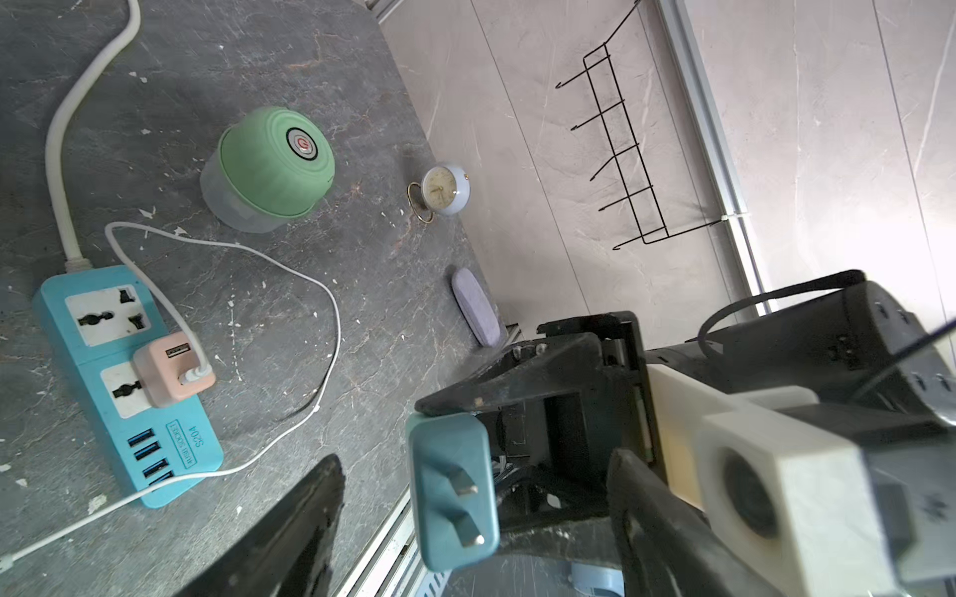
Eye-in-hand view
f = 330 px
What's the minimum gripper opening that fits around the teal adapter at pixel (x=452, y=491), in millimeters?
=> Around 30 mm across.
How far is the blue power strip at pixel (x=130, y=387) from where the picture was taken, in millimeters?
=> Somewhere near 228 mm.
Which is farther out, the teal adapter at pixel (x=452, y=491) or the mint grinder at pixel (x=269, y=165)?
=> The mint grinder is farther.
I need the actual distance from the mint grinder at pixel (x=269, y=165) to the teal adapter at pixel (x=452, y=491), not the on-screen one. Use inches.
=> Looks like 11.1 in.
